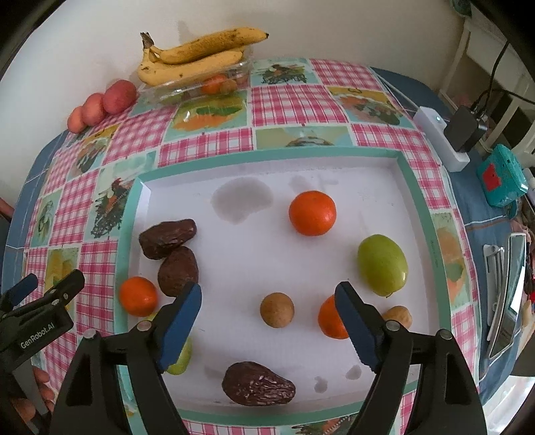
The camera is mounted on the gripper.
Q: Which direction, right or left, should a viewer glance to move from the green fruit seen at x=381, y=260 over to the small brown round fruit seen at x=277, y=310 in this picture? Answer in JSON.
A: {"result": "left"}
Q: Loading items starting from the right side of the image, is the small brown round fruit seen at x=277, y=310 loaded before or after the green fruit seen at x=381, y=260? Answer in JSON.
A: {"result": "after"}
